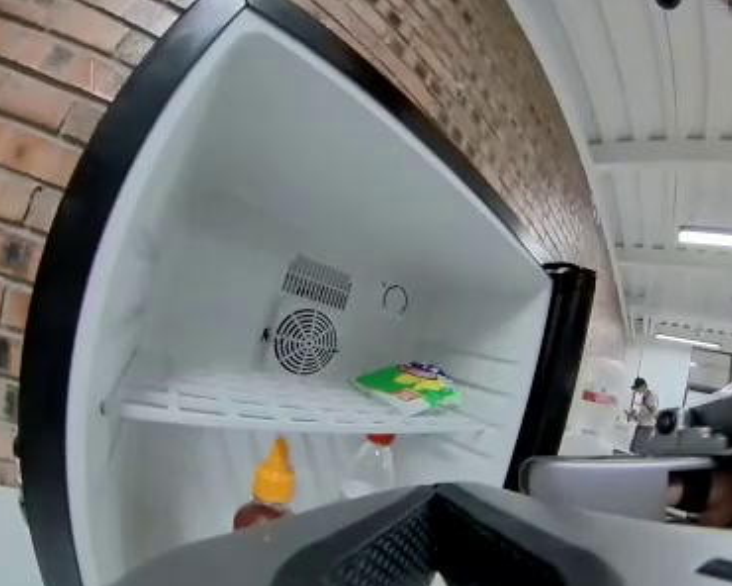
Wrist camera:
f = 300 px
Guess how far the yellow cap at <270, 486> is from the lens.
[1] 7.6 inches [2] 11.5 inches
1
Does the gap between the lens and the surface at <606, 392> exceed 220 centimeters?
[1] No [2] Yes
1
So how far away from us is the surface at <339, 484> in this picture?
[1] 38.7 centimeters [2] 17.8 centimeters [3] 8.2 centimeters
1
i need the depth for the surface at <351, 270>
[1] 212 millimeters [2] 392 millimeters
2
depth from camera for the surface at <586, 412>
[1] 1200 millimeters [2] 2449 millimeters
1
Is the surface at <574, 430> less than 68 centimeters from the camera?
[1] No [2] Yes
1
